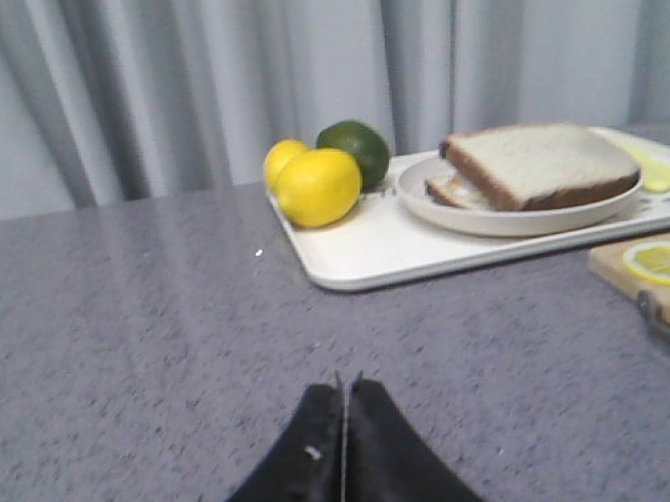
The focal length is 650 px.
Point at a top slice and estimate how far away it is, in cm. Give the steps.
Position in the image: (556, 165)
Endpoints: (460, 171), (634, 161)
Size in the image = √((634 − 460)² + (171 − 161)²) = 174 px
Physical size ≈ 14.2 cm
Distance from the camera = focal length × physical size ÷ size in the image = 650 × 14.2 ÷ 174 = 53.0 cm
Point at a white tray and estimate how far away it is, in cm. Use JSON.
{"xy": [381, 245], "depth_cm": 50.9}
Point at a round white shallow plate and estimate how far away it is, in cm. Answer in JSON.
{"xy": [466, 221], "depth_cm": 48.4}
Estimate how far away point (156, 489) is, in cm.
29.1
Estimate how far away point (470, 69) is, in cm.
72.2
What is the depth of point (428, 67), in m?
0.71
